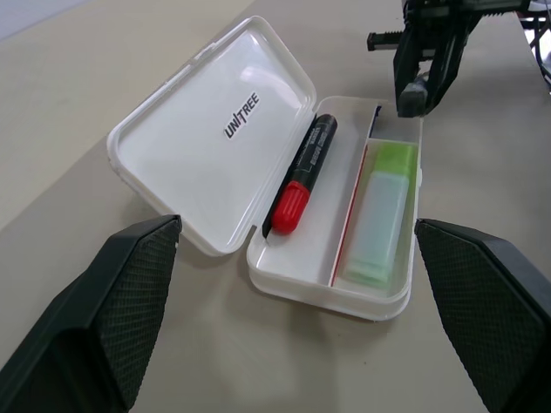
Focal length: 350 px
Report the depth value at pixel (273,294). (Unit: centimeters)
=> 19.0 cm
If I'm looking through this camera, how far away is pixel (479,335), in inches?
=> 2.8 in
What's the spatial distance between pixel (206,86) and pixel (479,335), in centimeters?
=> 19.2 cm
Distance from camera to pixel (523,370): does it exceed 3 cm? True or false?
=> true
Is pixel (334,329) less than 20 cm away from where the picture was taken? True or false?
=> true
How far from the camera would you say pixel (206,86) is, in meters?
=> 0.211 m
